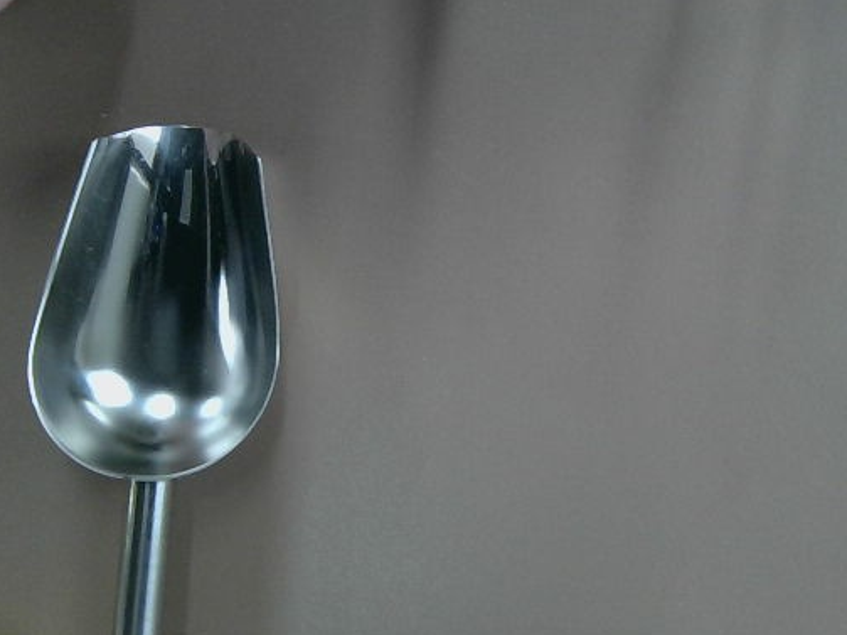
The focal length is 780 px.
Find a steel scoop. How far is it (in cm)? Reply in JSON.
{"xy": [152, 359], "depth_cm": 31.8}
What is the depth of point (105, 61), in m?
0.337
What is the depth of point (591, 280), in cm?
36.1
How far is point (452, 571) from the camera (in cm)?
36.8
